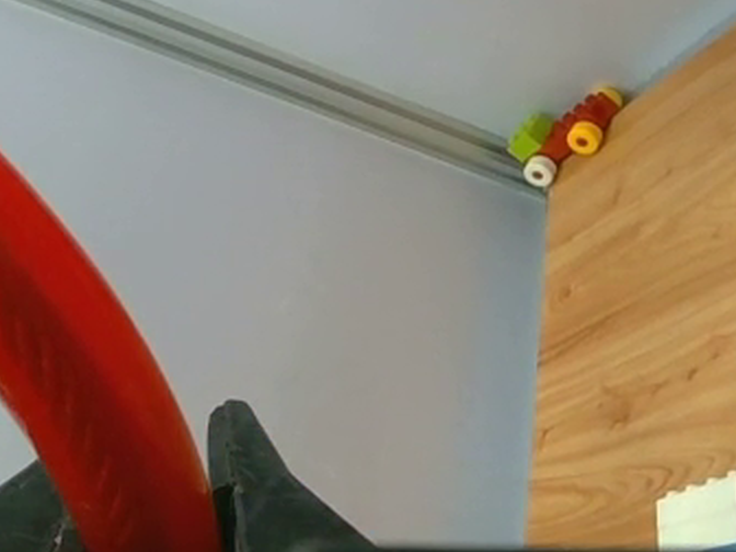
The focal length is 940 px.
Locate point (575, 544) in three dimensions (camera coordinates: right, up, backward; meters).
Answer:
(0.146, -0.195, -0.709)

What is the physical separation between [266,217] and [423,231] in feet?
0.52

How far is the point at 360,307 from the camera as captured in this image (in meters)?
0.85

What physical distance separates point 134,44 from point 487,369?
437 mm

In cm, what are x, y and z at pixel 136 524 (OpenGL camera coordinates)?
(-2.0, -2.2, -8.0)

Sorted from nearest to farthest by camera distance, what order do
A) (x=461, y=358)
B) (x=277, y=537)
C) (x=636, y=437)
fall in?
1. (x=277, y=537)
2. (x=636, y=437)
3. (x=461, y=358)

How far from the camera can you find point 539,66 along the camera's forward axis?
85.1 centimetres

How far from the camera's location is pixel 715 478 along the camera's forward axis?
569 mm

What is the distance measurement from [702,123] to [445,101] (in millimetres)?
247

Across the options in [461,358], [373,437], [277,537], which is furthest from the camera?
[461,358]

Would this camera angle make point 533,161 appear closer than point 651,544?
No

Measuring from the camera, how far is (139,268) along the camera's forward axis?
2.525 feet

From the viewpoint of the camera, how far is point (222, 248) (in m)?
0.81

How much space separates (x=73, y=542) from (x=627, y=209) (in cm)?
75.0

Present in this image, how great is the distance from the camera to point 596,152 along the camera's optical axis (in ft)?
2.83

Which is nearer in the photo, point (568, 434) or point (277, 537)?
point (277, 537)

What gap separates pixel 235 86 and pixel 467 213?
0.25 m

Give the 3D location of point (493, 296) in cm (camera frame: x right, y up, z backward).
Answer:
(11.3, -2.0, -91.3)

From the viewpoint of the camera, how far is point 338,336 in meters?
0.83

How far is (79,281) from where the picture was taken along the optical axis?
0.242 ft

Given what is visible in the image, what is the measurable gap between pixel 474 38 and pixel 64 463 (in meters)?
0.79

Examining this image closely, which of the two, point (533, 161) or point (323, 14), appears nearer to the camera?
point (323, 14)

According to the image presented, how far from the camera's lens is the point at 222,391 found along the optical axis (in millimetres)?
765
